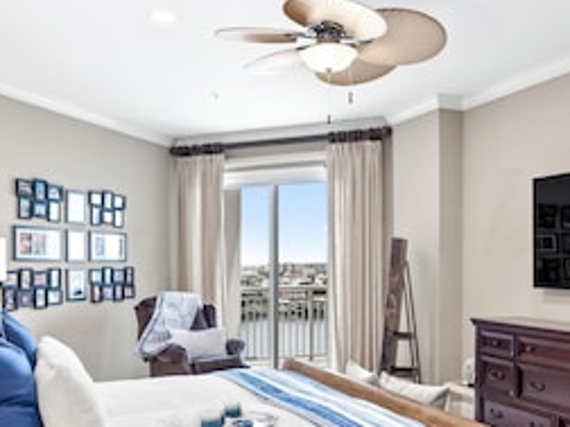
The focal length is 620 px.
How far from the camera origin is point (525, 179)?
14.8 ft

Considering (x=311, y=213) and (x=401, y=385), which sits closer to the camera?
(x=401, y=385)

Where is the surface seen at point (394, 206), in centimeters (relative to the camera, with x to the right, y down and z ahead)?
(101, -3, 567)

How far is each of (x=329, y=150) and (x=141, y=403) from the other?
3697mm

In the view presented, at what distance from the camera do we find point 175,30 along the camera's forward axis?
3.73m

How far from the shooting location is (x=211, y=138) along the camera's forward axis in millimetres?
6392

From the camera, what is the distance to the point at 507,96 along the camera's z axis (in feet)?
15.6

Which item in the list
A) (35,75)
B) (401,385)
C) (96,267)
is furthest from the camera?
(96,267)

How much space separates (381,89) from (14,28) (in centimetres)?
262

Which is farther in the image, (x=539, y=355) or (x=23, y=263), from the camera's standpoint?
(x=23, y=263)

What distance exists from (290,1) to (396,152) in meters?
3.22

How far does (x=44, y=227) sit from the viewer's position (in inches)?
196

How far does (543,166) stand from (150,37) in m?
2.76

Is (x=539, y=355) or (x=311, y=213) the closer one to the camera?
(x=539, y=355)

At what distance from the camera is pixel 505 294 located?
4625 mm

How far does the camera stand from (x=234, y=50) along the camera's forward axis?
4048 millimetres

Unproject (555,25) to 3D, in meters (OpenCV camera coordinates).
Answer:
(1.57, -1.06, 3.70)

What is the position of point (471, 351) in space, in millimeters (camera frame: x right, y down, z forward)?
(1544, 1157, 4963)

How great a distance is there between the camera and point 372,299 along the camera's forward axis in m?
5.54

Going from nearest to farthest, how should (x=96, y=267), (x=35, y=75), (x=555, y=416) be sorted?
(x=555, y=416) < (x=35, y=75) < (x=96, y=267)

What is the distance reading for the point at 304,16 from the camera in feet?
8.90

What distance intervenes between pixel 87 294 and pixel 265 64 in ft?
10.2

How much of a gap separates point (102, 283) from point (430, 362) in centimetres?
301
